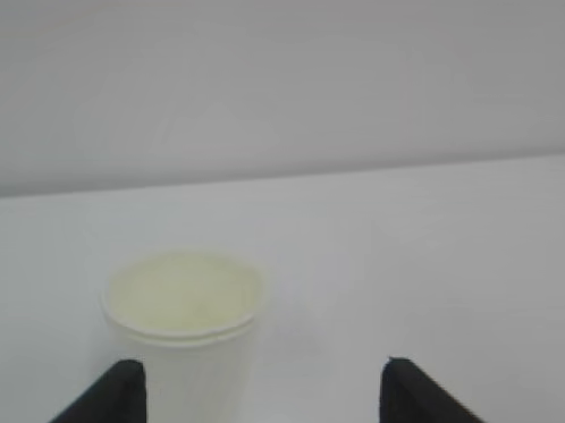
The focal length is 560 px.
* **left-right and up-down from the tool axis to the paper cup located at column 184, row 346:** left by 3.2 cm, down by 4.7 cm
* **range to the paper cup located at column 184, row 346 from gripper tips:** 11.8 cm
